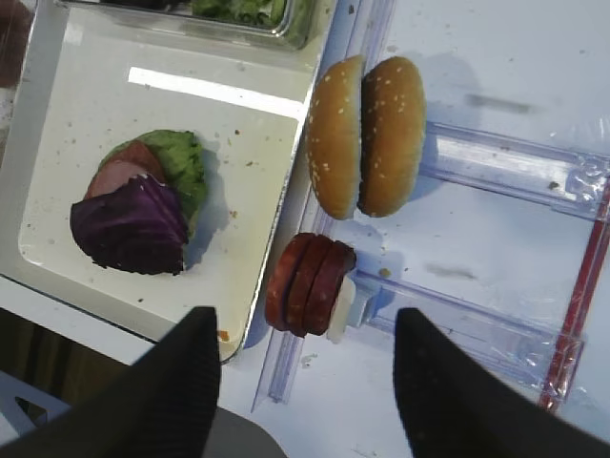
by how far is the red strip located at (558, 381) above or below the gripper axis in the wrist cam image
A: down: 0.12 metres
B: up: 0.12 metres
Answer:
A
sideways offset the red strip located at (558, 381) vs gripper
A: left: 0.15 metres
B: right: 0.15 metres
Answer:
B
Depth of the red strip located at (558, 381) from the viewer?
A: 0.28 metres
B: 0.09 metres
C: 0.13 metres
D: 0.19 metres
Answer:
A
